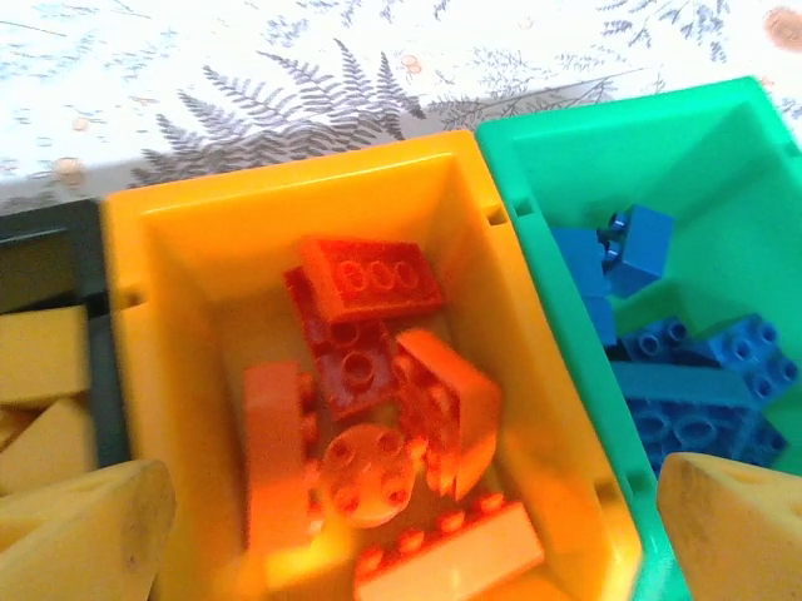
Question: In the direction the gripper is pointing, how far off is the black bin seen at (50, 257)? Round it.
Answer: 7 cm

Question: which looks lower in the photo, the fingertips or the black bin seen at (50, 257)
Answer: the fingertips

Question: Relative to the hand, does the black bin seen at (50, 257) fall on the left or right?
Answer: left

